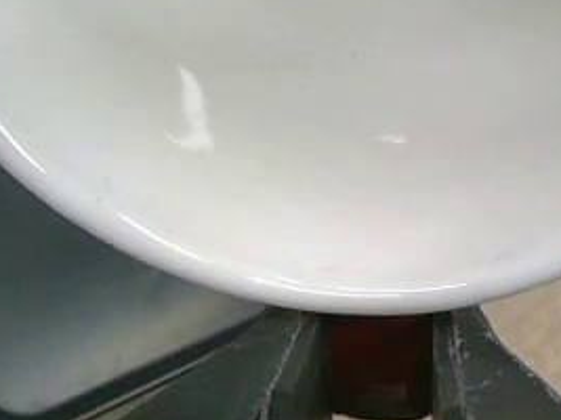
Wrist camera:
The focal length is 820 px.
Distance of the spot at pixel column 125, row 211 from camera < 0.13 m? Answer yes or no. yes
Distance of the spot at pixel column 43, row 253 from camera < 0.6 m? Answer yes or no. yes
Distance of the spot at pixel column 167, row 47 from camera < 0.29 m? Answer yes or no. yes
